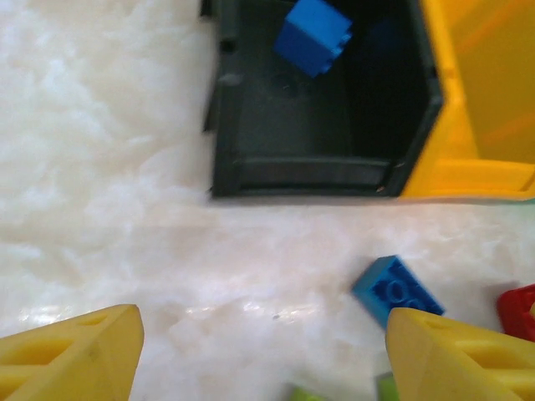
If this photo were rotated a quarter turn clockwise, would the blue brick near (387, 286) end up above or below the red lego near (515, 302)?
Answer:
above
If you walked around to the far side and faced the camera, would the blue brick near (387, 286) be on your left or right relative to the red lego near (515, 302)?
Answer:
right
